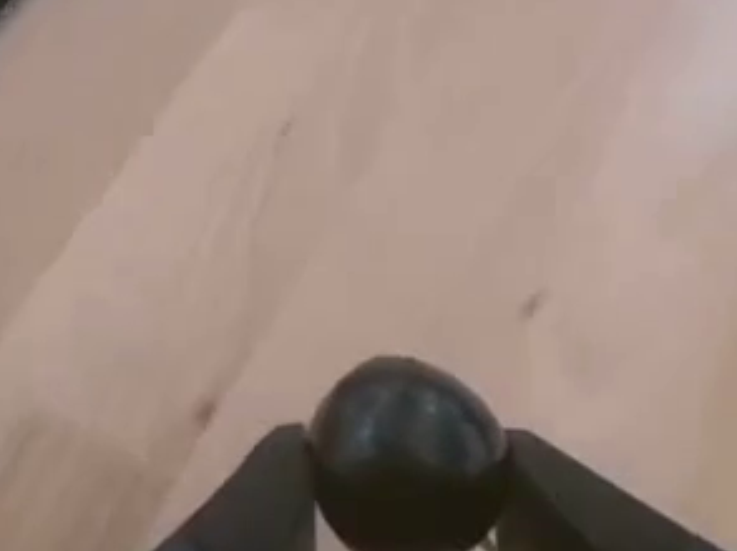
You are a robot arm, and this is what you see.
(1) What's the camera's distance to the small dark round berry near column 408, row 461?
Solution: The camera is 9.1 cm from the small dark round berry near column 408, row 461.
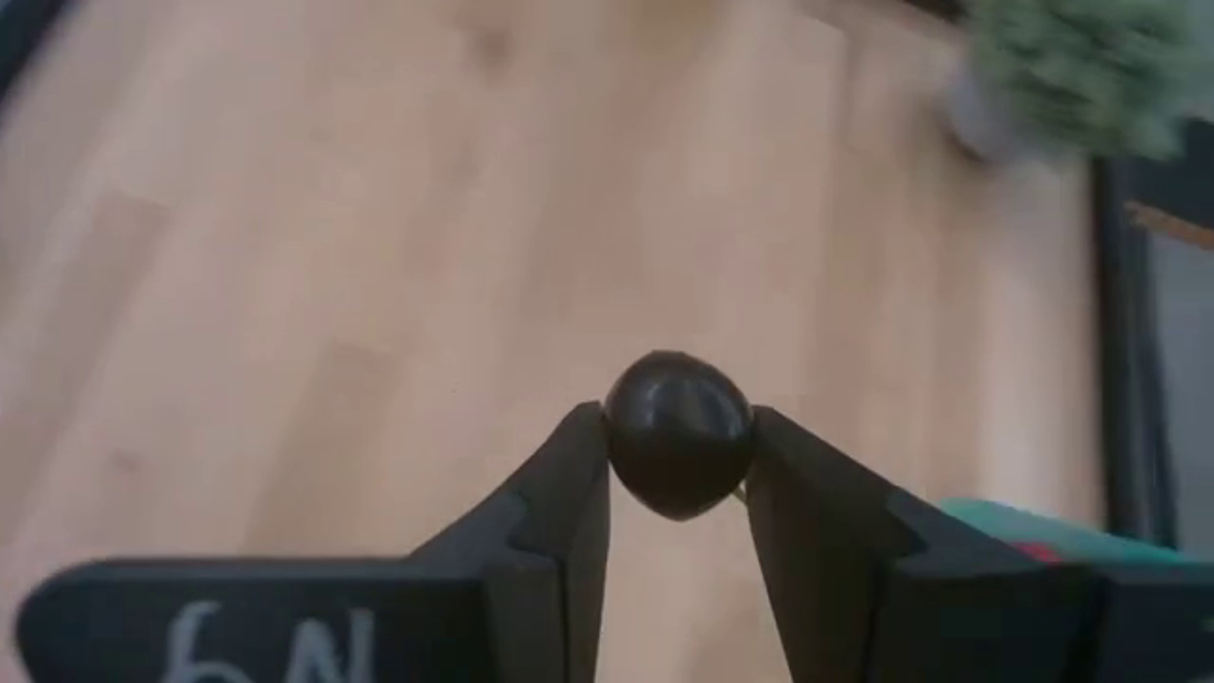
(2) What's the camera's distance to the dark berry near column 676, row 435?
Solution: The camera is 9.4 cm from the dark berry near column 676, row 435.
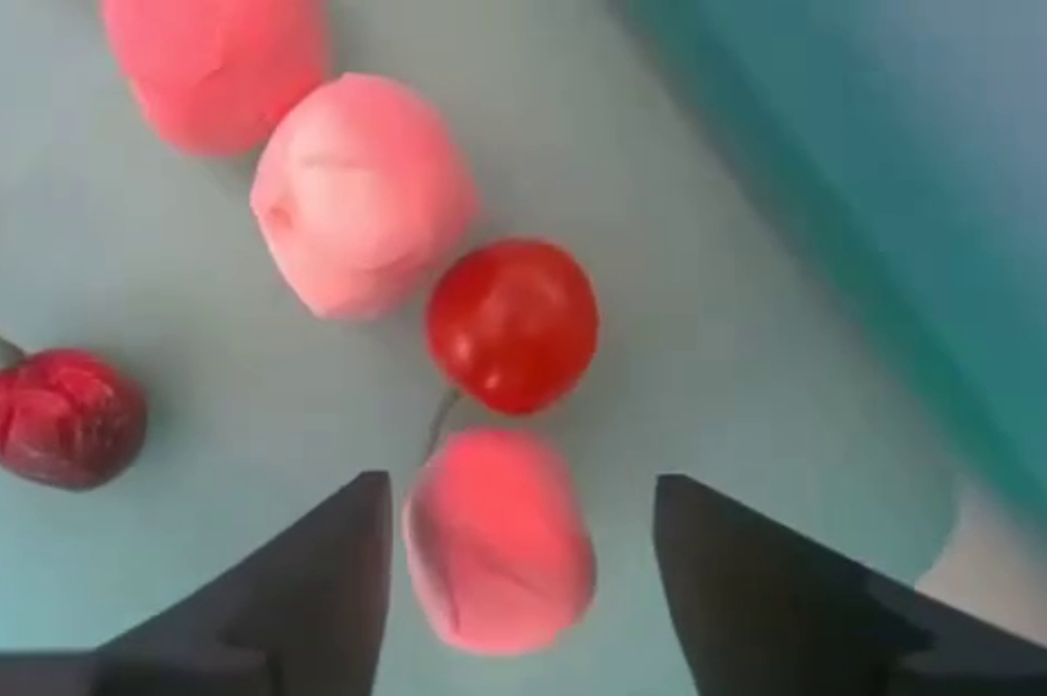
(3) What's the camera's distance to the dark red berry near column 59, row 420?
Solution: The camera is 11.2 cm from the dark red berry near column 59, row 420.
